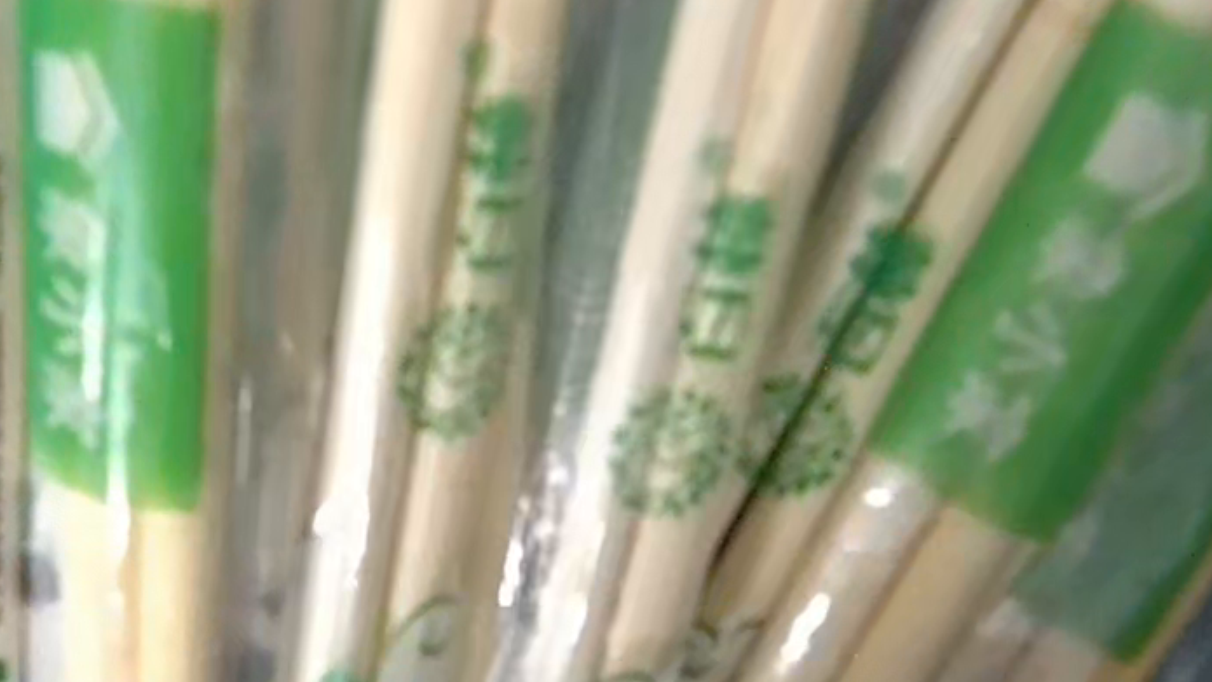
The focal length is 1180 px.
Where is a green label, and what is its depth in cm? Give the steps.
Pixel: (1177, 135)
Edge pixels: (995, 211), (1187, 325)
Apparent span = sqrt((1187 - 995)^2 + (325 - 211)^2) = 223 px
Physical span: about 1.2 cm
Distance = focal length * physical span / apparent span = 1180 * 1.2 / 223 = 6.3 cm
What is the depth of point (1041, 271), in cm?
6.8
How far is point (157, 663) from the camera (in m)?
0.076
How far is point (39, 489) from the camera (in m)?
0.075
